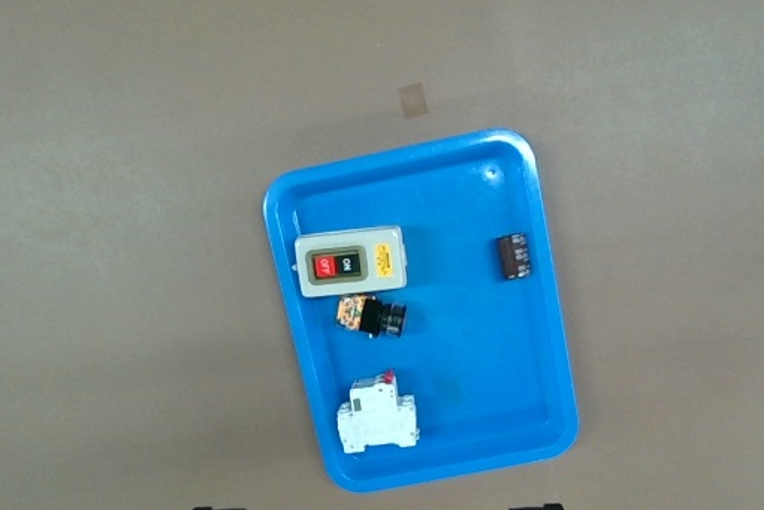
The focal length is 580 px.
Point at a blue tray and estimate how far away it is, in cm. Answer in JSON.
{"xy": [480, 356], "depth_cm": 60.8}
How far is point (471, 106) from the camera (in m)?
0.565
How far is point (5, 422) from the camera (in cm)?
62.9
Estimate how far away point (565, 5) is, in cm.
54.8
